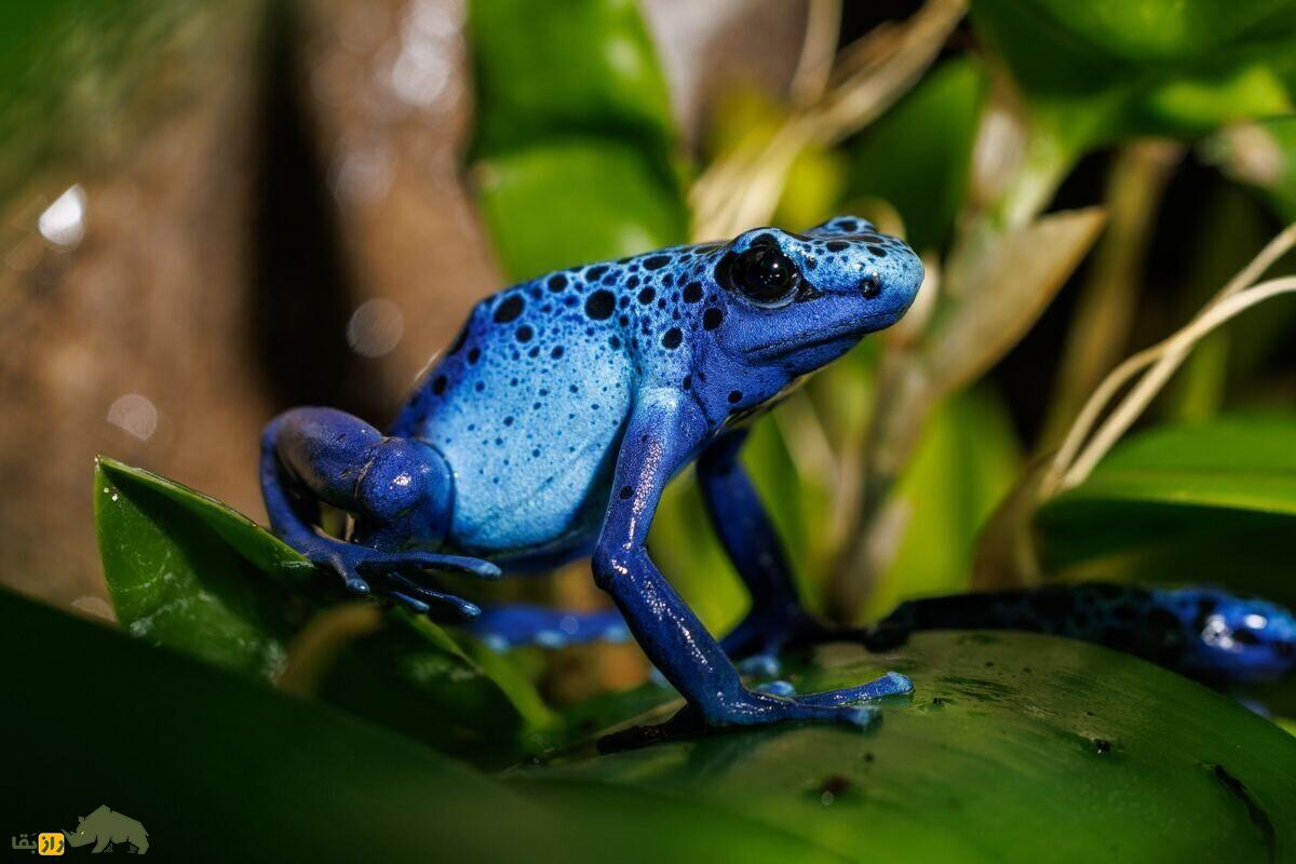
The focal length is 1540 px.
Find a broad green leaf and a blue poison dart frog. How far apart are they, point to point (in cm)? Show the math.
Broad green leaf: at (266, 606), depth ≈ 8.8 cm
Blue poison dart frog: at (603, 446), depth ≈ 9.9 cm
Gap across the image ≈ 2.1 cm
Depth gap = 9.9 - 8.8 = 1.1 cm
Distance = sqrt(gap across the image^2 + depth gap^2) = sqrt(2.1^2 + 1.1^2) = 2.4 cm
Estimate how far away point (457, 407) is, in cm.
10.0
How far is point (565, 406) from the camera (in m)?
0.099
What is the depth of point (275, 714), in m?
0.066
